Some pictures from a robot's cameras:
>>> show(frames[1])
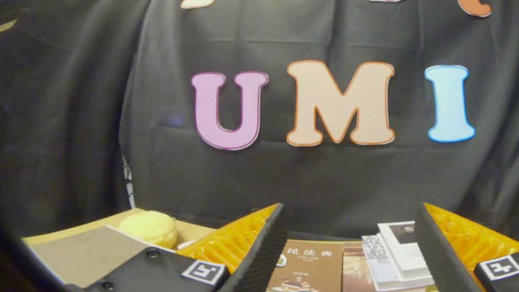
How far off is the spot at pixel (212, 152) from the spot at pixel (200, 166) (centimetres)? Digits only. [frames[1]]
8.6
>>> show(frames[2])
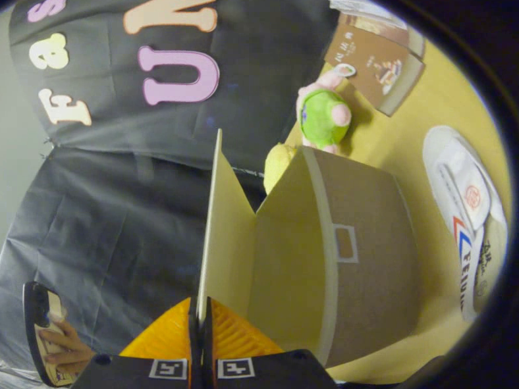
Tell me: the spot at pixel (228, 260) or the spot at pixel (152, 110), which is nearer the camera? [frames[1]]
spot at pixel (228, 260)
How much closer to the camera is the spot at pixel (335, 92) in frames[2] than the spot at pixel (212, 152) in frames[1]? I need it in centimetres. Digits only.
60.8
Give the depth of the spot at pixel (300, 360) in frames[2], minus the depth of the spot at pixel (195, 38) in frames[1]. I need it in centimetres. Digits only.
-95.3
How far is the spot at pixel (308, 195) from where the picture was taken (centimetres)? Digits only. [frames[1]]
88.8
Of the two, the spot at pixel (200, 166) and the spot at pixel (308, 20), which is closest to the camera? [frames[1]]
spot at pixel (308, 20)
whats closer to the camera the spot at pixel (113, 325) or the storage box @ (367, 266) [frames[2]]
storage box @ (367, 266)
